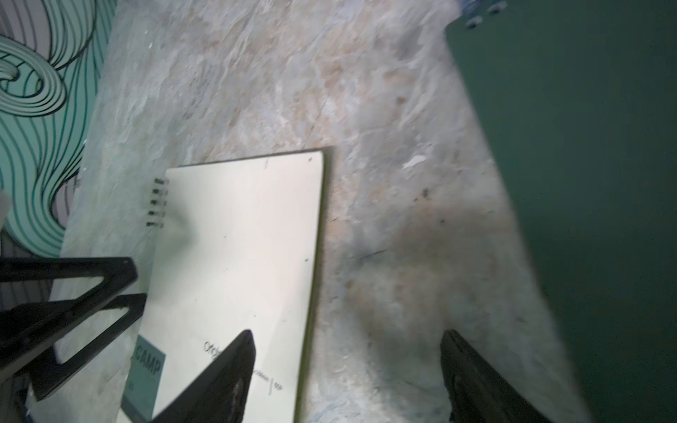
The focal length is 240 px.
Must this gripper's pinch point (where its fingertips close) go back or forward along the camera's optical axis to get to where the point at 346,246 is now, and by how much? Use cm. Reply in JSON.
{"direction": "forward", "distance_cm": 3.5}

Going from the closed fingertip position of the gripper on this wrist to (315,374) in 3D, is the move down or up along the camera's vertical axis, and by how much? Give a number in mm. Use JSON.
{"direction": "down", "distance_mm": 31}

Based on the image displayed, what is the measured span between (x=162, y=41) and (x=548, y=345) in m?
0.46

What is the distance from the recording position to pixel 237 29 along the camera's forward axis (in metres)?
0.22

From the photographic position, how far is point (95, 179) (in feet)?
1.17

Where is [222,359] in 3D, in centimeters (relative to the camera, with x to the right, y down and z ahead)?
(-3.9, 4.5, 7.7)

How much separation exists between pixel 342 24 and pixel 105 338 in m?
0.29

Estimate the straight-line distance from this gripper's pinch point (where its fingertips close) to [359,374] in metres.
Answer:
0.03

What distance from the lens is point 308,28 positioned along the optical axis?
172 mm

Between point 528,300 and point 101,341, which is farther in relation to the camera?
point 101,341

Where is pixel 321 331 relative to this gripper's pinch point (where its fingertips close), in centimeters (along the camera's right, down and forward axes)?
(-1.2, 1.1, 3.4)

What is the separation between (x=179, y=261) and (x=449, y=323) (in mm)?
213

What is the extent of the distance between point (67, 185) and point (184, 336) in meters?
0.47

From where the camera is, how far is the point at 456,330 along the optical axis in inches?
3.87

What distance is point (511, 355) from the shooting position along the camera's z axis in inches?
3.48

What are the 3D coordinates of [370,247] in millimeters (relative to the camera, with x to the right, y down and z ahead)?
(14, 18, 123)

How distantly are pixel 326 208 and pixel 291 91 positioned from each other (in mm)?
89

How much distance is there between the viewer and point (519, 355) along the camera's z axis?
8.7 centimetres

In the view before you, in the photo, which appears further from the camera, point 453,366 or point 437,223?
point 437,223

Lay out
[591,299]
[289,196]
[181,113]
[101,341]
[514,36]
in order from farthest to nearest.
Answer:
1. [181,113]
2. [101,341]
3. [289,196]
4. [514,36]
5. [591,299]

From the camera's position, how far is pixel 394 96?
0.424 ft

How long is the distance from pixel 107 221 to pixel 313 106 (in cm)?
32.8

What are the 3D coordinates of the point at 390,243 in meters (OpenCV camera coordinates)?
(0.024, 0.016, 0.118)

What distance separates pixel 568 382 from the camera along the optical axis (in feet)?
0.26

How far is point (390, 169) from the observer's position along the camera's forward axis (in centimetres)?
12.4

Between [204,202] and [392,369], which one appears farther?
[204,202]

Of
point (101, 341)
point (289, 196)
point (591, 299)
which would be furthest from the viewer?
point (101, 341)
